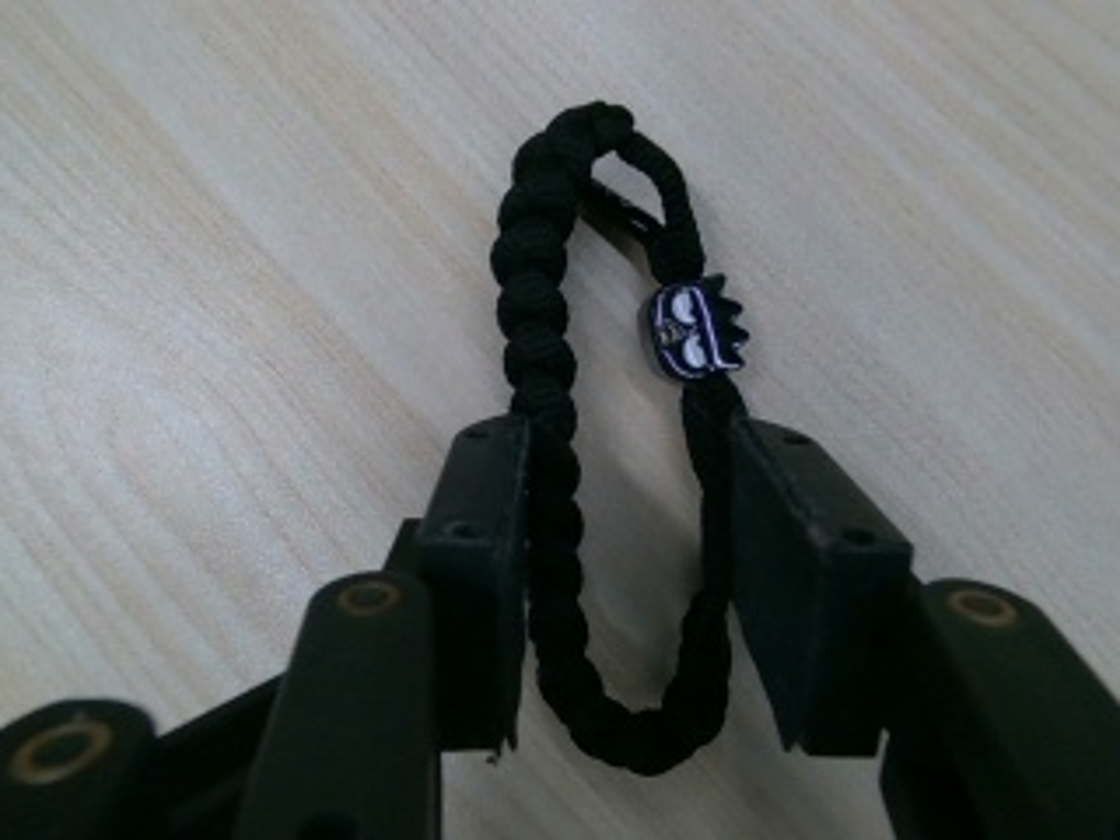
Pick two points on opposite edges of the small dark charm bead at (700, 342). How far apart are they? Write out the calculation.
Actual size: about 1.2 cm
Endpoints: (686, 284), (709, 376)
Size in pixels = sqrt((709 - 686)^2 + (376 - 284)^2) = 95 px
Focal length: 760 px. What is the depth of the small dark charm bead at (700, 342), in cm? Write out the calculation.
Depth = focal length * actual size / size in pixels = 760 * 1.2 / 95 = 9.6 cm
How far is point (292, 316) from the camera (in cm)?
11.8
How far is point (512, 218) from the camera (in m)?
0.093
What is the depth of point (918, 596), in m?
0.066
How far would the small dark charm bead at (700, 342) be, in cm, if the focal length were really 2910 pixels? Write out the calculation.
Depth = focal length * actual size / size in pixels = 2910 * 1.2 / 95 = 36.8 cm
